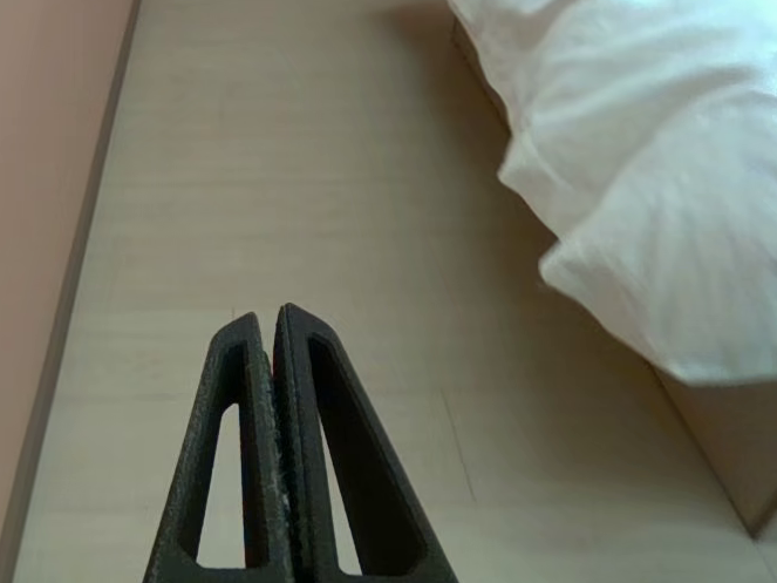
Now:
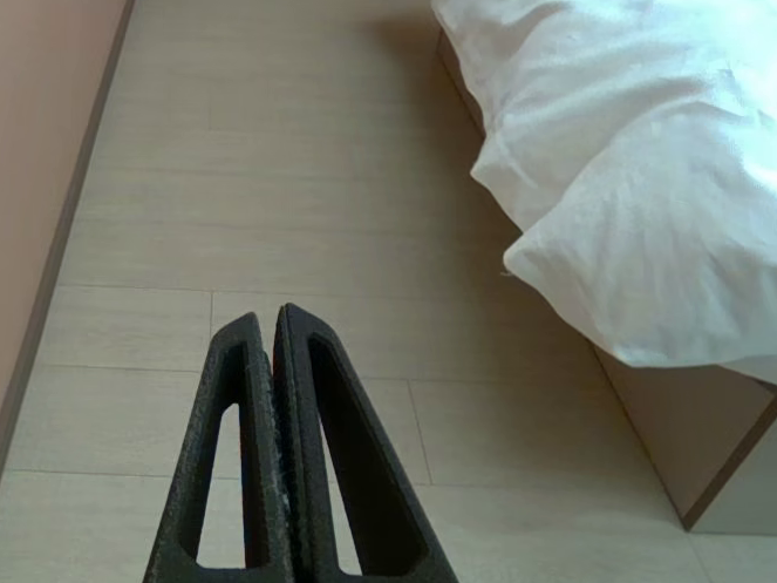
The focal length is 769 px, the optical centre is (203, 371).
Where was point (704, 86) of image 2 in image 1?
[757, 73]
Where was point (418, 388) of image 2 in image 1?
[455, 399]
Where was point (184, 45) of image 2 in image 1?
[193, 51]
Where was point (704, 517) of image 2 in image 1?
[773, 527]
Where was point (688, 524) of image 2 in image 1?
[756, 535]
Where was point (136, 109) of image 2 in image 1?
[147, 121]
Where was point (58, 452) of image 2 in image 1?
[84, 487]
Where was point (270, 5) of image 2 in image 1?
[278, 3]
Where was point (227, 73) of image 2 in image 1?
[239, 77]
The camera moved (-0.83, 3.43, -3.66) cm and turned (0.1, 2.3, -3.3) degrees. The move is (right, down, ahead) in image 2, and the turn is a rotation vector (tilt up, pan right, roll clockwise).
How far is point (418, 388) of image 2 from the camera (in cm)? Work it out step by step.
In image 1: (455, 399)
Lens distortion: small
With the camera's turn undone = (455, 399) rotated by (-0.1, -2.3, 3.3) degrees = (419, 413)
Shift in y = 413 - 388 = 25 px
Pixels from centre = 413 - 371 = 42 px
Depth = (focal length × move down - pixels from centre × move ahead) / shift = (769 × 3.43 - 42 × (-3.66)) / 25 = (2637.67 - (-153.72)) / 25 = 2791.39 / 25 = 111.7 cm
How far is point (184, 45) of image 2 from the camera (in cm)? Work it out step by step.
In image 1: (193, 51)
Lens distortion: small
With the camera's turn undone = (193, 51) rotated by (-0.1, -2.3, 3.3) degrees = (181, 51)
Shift in y = 51 - 45 = 6 px, too small to triangulate
Estimated depth ≈ 202.5 cm
